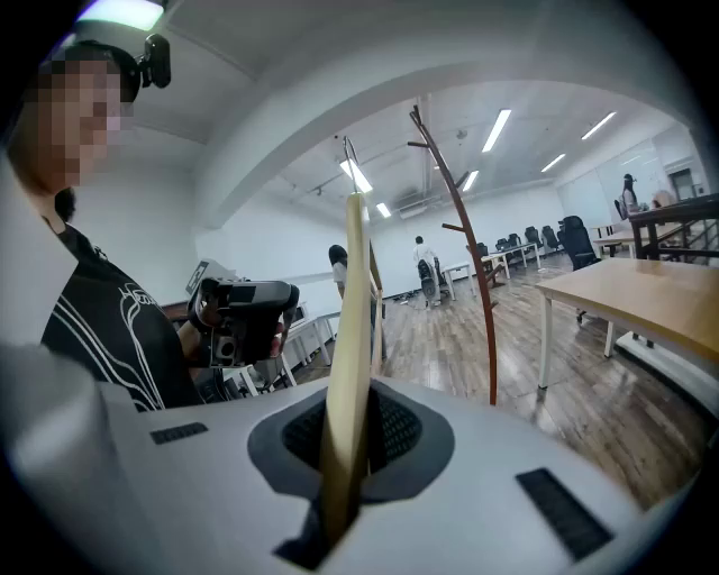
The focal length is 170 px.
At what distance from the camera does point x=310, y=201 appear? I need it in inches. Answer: 132.6 in
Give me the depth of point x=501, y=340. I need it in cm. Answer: 147.7 cm
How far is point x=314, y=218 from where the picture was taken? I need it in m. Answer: 3.533 m
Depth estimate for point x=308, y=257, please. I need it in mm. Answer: 3115 mm
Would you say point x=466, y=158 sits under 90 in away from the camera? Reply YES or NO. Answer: NO
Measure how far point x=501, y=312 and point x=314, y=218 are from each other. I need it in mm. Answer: 3938 mm
